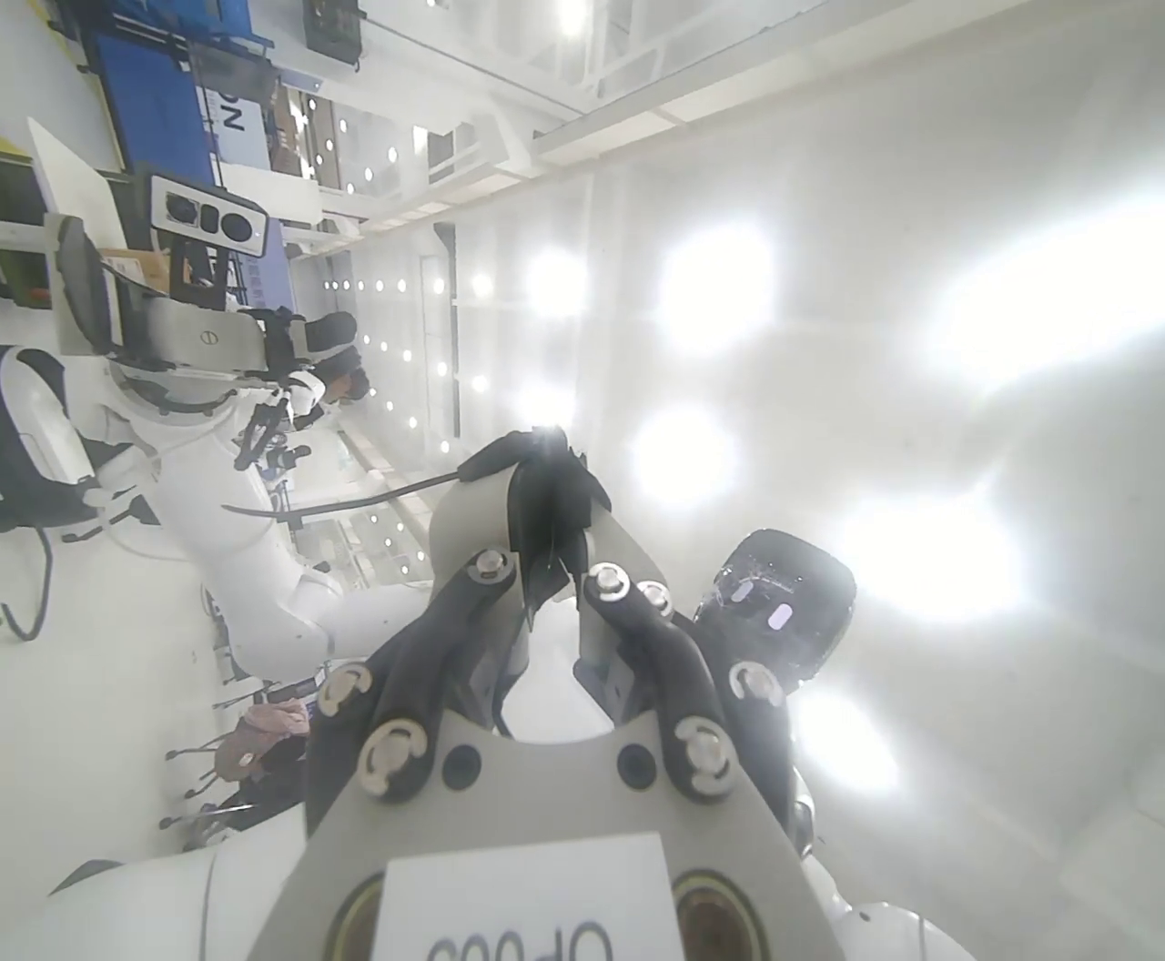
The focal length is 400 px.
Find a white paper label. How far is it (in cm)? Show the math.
Location: (596, 899)
Opposite edges: (382, 897), (672, 897)
Span in the image = 672 − 382 = 290 px
True span ≈ 3.3 cm
Distance from the camera = focal length × true span / span in the image = 400 × 3.3 / 290 = 4.6 cm
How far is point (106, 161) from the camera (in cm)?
374.5
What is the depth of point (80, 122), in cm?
346.8
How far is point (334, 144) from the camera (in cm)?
624.3
